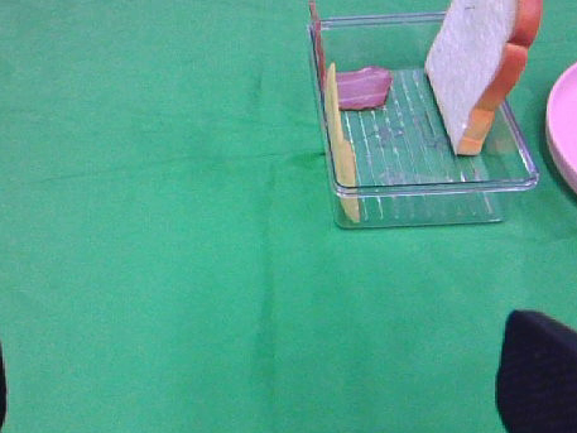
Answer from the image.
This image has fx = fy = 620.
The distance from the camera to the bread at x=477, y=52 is 44.6 cm.
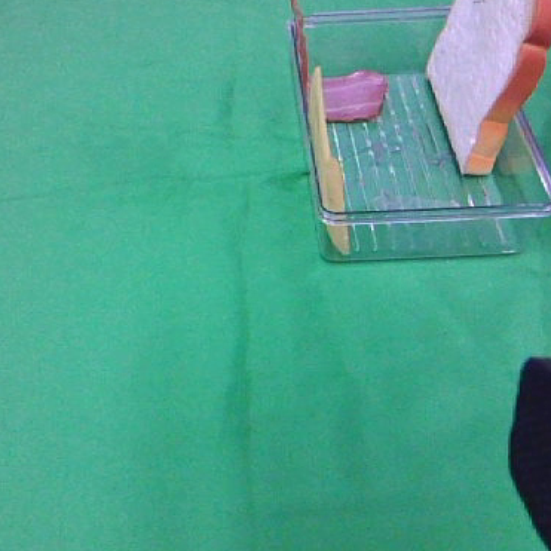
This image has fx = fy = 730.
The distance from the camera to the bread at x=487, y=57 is 44.6 cm.
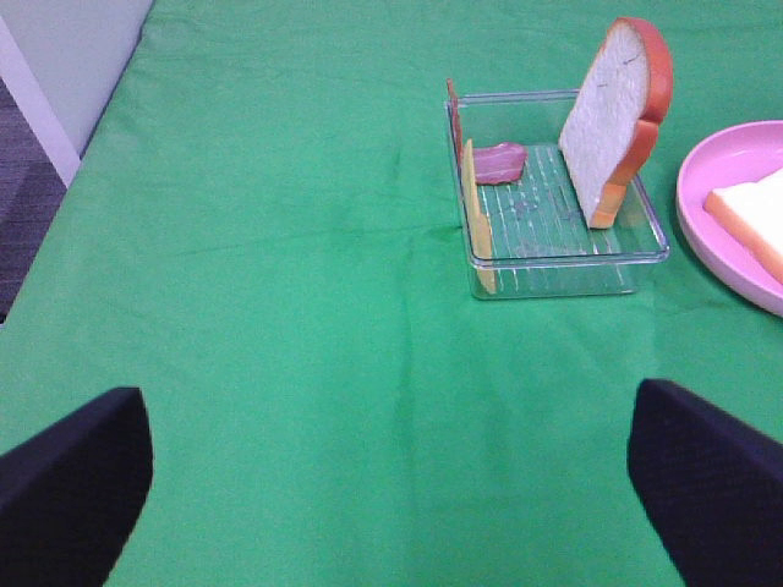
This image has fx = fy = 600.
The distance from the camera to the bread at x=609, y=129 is 44.6 cm.
